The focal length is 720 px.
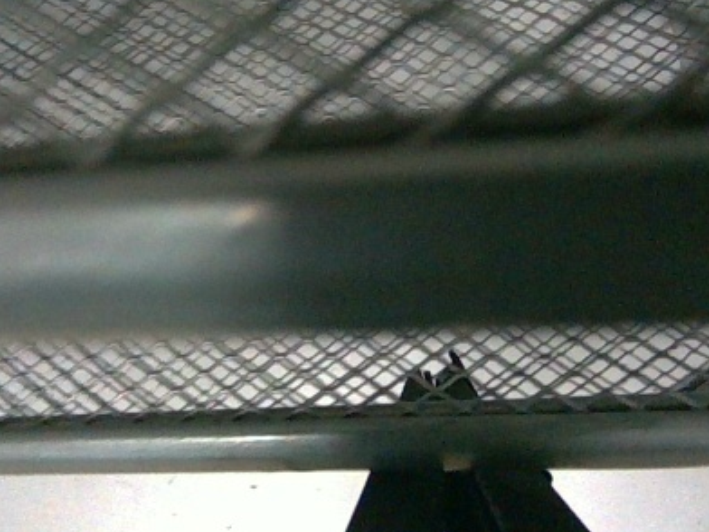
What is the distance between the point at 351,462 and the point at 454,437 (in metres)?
0.01

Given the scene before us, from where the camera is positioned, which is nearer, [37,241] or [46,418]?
[37,241]

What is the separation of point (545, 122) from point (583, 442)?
3.9 centimetres

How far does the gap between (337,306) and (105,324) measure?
2.1 centimetres

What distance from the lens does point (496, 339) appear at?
12.6 centimetres

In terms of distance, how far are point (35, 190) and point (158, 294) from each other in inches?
0.57

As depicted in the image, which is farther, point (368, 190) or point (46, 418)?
point (46, 418)

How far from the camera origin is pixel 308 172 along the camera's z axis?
2.38 inches

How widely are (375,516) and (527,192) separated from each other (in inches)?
1.43

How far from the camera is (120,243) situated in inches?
2.42

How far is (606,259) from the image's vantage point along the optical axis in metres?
0.06

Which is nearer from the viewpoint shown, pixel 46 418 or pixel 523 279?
pixel 523 279

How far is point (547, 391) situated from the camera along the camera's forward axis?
87mm

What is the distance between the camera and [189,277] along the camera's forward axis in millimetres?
61

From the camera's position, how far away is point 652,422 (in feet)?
0.27

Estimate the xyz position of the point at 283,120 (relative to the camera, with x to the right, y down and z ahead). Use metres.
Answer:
(-0.007, -0.014, 0.066)

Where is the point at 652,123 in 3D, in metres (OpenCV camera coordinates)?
(0.025, -0.012, 0.059)

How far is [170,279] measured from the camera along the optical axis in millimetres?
62

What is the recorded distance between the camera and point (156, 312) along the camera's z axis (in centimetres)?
6.3

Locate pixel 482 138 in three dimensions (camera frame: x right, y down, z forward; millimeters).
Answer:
(11, -11, 60)

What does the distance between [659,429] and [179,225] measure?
56 millimetres
